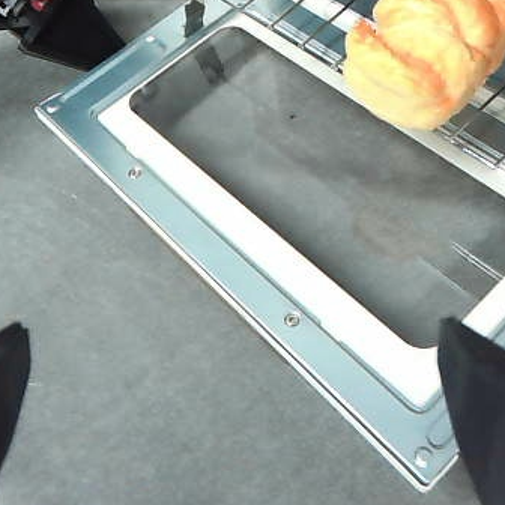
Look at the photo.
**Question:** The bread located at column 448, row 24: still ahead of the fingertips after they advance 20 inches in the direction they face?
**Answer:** no

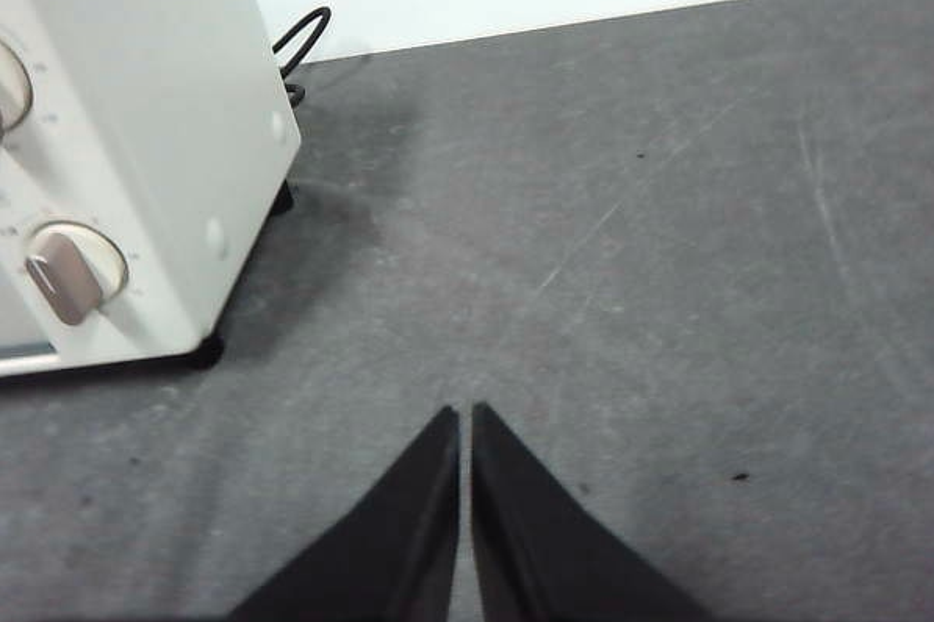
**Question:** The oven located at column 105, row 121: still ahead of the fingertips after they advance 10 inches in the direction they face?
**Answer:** no

